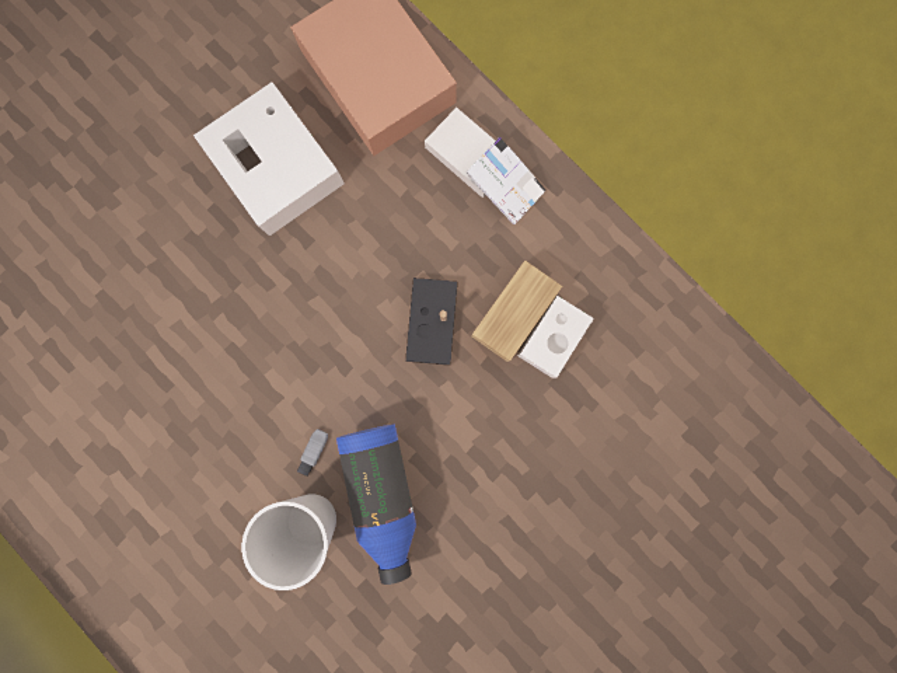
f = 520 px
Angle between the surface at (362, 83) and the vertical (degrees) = 90
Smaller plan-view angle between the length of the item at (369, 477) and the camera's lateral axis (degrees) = 77
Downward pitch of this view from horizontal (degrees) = 84
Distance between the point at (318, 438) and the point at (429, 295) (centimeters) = 18
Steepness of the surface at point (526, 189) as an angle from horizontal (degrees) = 20
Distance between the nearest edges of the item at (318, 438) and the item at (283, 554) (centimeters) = 2
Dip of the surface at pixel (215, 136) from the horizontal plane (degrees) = 1
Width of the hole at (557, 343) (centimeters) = 2
